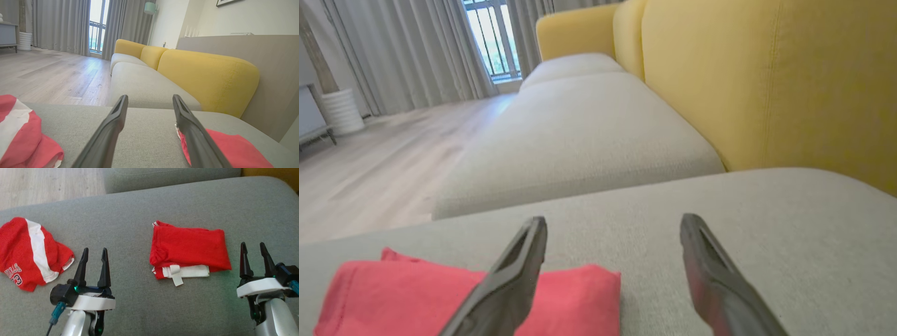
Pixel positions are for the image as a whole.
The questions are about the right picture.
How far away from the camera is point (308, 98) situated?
2461 mm

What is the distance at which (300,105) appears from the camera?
2.371m

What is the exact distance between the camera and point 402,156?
2075mm

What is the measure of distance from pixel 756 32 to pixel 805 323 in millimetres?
443

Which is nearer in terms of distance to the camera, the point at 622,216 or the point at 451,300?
the point at 451,300

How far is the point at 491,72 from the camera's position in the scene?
3723mm

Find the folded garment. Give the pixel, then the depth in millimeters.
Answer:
(380, 326), 207 millimeters

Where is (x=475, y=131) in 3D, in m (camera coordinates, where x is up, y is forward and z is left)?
(0.252, 2.375, 0.857)

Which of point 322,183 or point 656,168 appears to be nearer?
point 656,168

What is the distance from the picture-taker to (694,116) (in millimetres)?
800

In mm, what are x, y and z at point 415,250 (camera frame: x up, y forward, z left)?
(-89, 353, 196)

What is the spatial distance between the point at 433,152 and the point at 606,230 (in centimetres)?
200.4

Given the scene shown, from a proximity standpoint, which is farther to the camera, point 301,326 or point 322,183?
point 322,183

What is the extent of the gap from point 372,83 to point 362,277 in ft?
13.316

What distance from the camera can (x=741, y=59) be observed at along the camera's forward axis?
21.54 inches

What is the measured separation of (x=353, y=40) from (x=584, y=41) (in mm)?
2431

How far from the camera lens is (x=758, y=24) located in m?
0.503

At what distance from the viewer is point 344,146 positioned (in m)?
2.584
